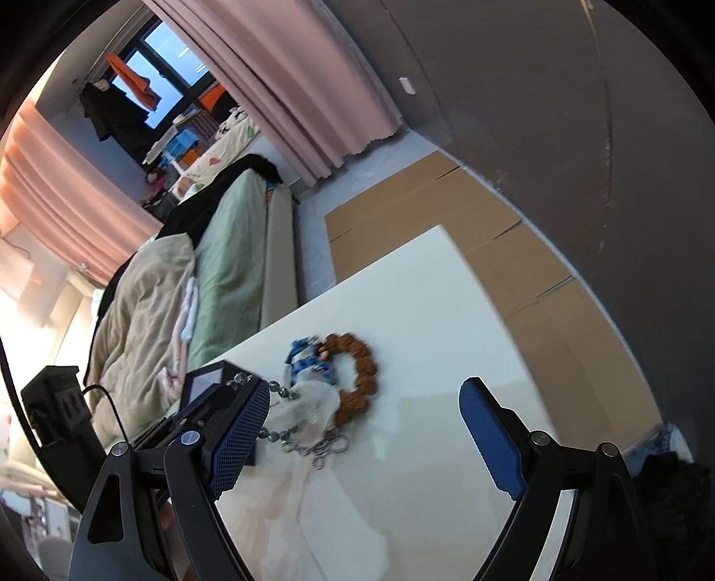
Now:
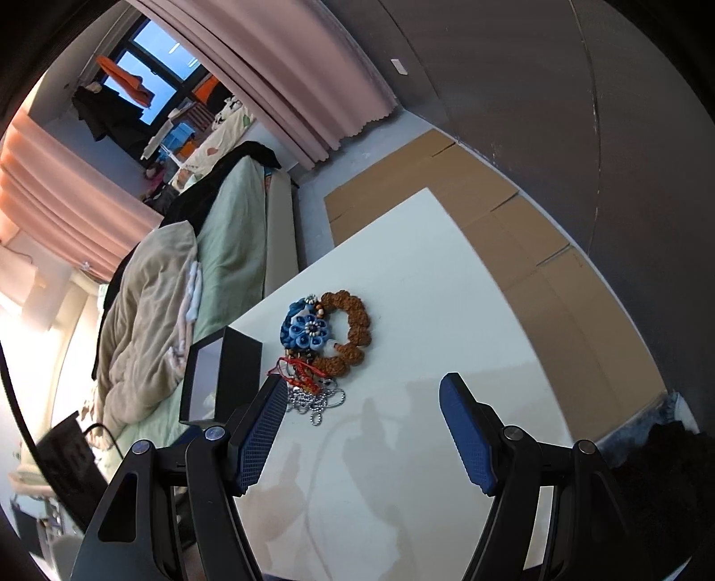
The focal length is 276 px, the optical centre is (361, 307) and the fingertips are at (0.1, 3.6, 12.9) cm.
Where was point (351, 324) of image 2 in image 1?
[358, 371]
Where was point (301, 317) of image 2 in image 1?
[304, 361]
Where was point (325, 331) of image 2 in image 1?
[329, 374]
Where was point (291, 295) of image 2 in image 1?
[292, 330]
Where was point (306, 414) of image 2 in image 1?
[307, 457]
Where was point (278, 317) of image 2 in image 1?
[278, 352]
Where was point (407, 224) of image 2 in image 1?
[418, 267]
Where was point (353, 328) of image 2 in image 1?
[360, 376]
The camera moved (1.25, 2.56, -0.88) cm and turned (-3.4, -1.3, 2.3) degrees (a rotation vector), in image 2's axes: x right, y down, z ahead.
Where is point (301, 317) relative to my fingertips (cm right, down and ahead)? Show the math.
Same point in image 1: (304, 361)
Lens distortion: small
Corrected for the turn = (304, 361) rotated by (3.4, 1.3, -2.3) degrees = (313, 346)
Shift in y = 346 - 317 = 29 px
Pixels from centre = 346 - 307 = 39 px
Depth = (focal length × move down - pixels from centre × move ahead) / shift = (276 × 2.56 - 39 × (-0.88)) / 29 = (706.56 - (-34.32)) / 29 = 740.88 / 29 = 25.5 cm
Right of the camera ≈ -5.7 cm
Down from the camera ≈ 1.0 cm
Offset = (right, down, depth) - fingertips = (-5.7, 1.0, 25.5) - (0.1, 3.6, 12.9) = (-5.8, -2.6, 12.6) cm
Would closing now pinch that exact spot? no
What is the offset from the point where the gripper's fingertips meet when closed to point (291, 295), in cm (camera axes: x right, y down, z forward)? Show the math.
Same point in image 1: (292, 330)
Lens distortion: small
Corrected for the turn = (292, 330) rotated by (3.4, 1.3, -2.3) degrees = (299, 316)
Shift in y = 316 - 295 = 21 px
Pixels from centre = 316 - 307 = 9 px
Depth = (focal length × move down - pixels from centre × move ahead) / shift = (276 × 2.56 - 9 × (-0.88)) / 21 = (706.56 - (-7.92)) / 21 = 714.48 / 21 = 34.0 cm
Right of the camera ≈ -8.8 cm
Down from the camera ≈ -1.5 cm
Offset = (right, down, depth) - fingertips = (-8.8, -1.5, 34.0) - (0.1, 3.6, 12.9) = (-8.9, -5.1, 21.1) cm
Would closing now pinch that exact spot? no
